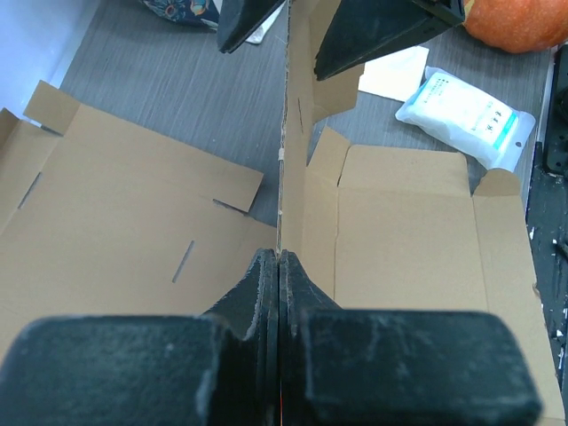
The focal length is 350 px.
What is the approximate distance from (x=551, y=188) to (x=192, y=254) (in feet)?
1.592

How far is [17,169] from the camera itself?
493 millimetres

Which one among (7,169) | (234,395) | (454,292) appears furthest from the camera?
(7,169)

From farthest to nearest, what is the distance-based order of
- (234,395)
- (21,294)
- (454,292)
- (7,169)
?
(7,169) → (21,294) → (454,292) → (234,395)

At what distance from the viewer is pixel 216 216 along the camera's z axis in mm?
471

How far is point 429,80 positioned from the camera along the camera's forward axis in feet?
1.533

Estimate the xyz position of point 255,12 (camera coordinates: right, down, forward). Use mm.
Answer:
(-13, -87, 149)

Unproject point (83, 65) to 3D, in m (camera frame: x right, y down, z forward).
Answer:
(-0.316, -0.235, 0.542)

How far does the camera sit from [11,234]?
47.9 cm

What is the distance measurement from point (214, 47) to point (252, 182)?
233 millimetres

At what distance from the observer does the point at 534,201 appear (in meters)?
0.456

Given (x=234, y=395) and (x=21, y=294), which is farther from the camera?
(x=21, y=294)

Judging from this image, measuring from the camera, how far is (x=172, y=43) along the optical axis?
0.543 meters

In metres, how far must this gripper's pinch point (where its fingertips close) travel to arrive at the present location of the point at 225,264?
0.317

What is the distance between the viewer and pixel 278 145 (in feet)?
1.620

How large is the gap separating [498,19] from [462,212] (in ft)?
0.828

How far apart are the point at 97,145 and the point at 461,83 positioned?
0.515 meters

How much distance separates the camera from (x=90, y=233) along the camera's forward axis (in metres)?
0.475

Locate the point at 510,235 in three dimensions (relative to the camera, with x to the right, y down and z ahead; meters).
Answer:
(0.291, 0.027, 0.445)

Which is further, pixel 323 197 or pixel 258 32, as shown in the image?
pixel 258 32

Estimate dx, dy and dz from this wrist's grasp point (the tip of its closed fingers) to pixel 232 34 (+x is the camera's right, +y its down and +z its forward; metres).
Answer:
(-0.021, -0.103, 0.013)

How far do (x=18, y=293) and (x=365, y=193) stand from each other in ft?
1.581

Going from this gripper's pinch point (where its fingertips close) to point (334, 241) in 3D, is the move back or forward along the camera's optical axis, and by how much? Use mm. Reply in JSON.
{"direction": "forward", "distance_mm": 300}

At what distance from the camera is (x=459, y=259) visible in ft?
1.441

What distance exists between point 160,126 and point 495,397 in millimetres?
541

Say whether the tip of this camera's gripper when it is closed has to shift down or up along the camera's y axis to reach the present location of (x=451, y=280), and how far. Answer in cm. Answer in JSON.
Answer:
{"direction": "down", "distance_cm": 6.4}

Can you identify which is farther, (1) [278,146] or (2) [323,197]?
(1) [278,146]
